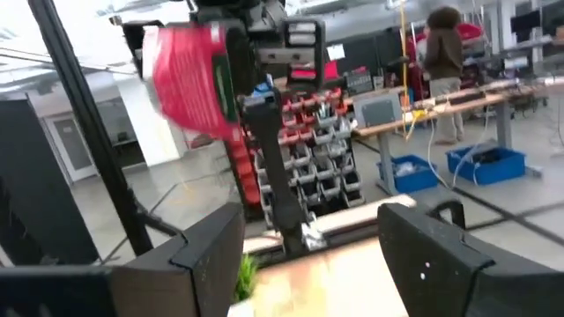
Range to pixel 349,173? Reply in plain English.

Looks like 2.47 m.

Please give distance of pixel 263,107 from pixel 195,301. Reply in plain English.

Straight line: 0.55 m.

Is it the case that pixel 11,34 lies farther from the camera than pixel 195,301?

Yep.

